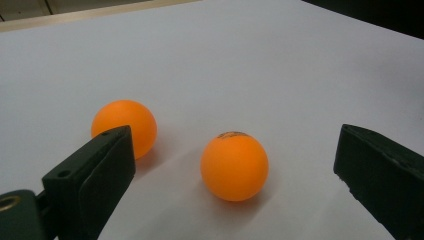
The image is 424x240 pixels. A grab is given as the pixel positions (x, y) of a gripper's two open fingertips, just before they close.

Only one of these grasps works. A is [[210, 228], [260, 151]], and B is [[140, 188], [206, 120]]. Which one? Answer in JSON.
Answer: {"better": "A", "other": "misses"}

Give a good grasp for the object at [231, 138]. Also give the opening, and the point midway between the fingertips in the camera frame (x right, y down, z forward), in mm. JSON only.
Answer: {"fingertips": [[184, 165], [279, 194]], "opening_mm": 61, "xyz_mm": [11, 37, 136]}

